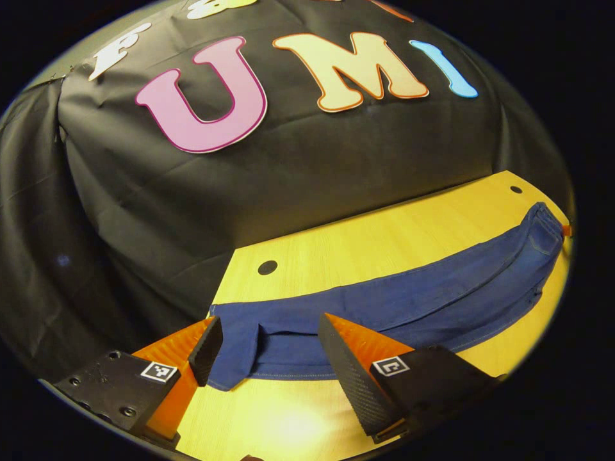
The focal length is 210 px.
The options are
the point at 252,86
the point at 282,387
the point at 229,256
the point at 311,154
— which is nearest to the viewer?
the point at 282,387

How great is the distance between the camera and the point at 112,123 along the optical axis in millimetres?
300

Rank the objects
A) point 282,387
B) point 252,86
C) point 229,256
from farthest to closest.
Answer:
point 229,256 > point 252,86 > point 282,387

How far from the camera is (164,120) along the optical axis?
354 mm

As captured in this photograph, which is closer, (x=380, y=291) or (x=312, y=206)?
(x=380, y=291)

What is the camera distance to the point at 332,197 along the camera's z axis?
59.7 cm

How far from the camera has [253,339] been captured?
31.7cm

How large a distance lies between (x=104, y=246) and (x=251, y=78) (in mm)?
820

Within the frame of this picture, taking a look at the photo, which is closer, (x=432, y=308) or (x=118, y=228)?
(x=432, y=308)

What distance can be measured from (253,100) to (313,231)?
468 mm

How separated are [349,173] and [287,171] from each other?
17.2 centimetres

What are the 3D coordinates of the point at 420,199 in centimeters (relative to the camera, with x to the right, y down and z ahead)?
(39.3, -11.8, 62.2)

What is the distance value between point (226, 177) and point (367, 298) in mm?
483

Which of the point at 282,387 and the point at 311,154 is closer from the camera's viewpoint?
the point at 282,387

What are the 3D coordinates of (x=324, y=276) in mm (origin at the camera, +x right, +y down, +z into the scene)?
(42, 121, 463)

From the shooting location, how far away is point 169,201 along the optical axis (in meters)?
0.526

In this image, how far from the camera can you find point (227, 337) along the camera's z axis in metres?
0.339

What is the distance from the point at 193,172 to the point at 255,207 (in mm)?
218

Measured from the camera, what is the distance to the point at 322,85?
377 millimetres

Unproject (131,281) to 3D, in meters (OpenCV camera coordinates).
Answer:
(-0.662, 0.227, 0.546)

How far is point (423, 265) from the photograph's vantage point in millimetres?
378

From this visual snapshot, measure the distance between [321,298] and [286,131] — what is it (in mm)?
447

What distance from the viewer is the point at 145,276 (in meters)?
0.611
